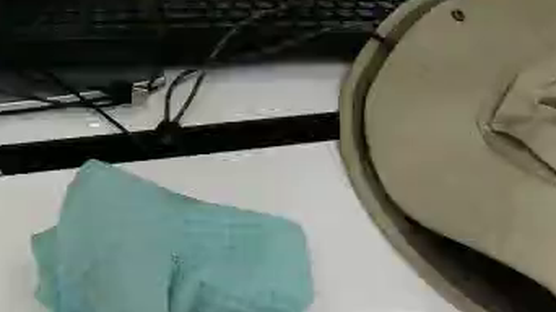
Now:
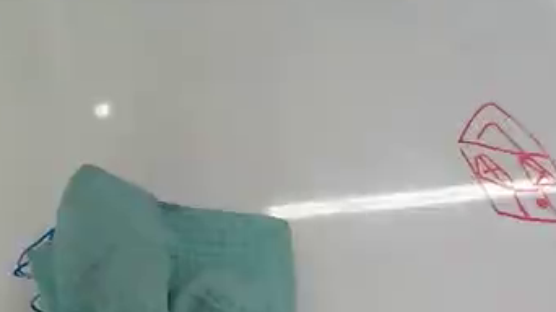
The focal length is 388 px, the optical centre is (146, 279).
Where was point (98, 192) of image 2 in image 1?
moved
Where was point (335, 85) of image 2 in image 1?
out of view
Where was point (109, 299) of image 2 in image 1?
moved
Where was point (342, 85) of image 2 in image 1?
out of view
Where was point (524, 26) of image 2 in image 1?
out of view
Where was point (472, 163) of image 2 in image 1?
out of view
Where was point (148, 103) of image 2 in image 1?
out of view
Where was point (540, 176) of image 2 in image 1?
out of view
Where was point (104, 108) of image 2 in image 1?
out of view
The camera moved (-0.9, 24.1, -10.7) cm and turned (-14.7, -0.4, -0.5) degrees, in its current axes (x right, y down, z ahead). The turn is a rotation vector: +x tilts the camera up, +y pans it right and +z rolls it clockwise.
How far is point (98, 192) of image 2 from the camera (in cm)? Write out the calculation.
Match in image 1: it moved, so can't triangulate
Estimated depth ≈ 15.7 cm
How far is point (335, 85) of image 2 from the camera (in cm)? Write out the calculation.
Match in image 1: out of view, so can't triangulate
Estimated depth ≈ 29.1 cm
